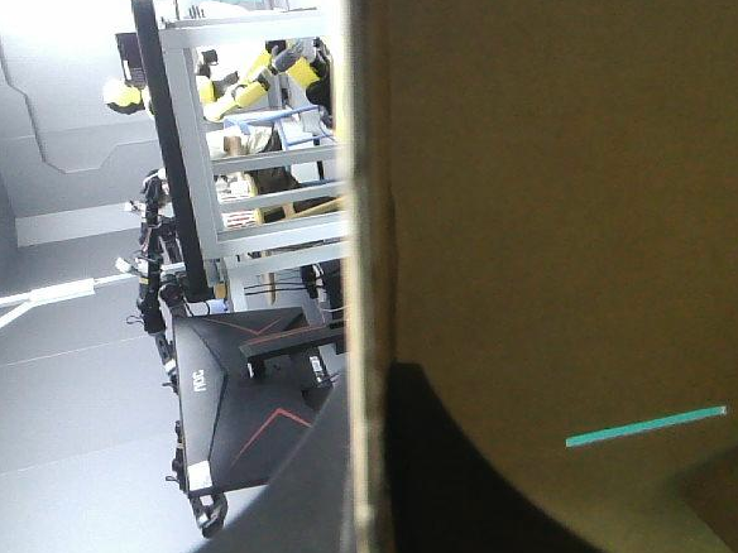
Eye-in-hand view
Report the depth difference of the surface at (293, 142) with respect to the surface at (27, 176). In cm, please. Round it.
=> -118
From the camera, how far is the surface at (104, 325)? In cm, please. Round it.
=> 397
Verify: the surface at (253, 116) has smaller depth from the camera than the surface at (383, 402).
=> Nope.
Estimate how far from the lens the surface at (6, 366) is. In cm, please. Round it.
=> 367
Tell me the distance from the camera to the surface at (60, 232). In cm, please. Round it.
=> 470
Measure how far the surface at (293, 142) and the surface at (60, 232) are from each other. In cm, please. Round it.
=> 222
